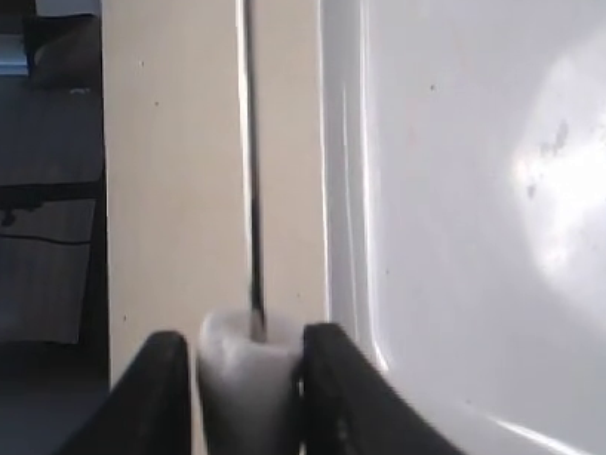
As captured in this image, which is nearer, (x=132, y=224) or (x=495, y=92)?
(x=495, y=92)

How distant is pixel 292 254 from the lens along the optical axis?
32.8 centimetres

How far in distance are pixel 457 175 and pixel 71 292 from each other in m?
1.71

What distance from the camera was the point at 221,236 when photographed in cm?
41.6

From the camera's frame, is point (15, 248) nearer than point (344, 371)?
No

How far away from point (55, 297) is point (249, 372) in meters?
1.81

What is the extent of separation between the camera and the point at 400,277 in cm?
24.6

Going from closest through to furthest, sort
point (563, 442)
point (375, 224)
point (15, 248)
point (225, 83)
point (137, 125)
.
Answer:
point (563, 442)
point (375, 224)
point (225, 83)
point (137, 125)
point (15, 248)

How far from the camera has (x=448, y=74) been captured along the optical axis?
0.708 ft

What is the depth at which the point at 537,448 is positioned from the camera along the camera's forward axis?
192mm

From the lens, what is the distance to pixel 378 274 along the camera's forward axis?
0.849 ft

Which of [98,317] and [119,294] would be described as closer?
[119,294]

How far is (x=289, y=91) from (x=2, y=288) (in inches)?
66.44

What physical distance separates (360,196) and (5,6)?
1.87 m

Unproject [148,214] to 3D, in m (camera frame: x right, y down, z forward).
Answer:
(-0.125, -0.011, 0.585)

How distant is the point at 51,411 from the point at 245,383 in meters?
1.68

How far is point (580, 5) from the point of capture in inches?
6.72

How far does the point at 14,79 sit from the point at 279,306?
5.662 ft

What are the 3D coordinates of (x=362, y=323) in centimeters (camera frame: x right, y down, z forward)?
(2.1, 3.4, 26.8)

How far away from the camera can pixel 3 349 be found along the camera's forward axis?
1.97 meters

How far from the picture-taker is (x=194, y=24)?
0.45m

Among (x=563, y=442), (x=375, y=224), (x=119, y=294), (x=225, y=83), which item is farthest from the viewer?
(x=119, y=294)

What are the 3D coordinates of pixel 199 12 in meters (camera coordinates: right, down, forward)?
(-0.063, -0.132, 0.438)
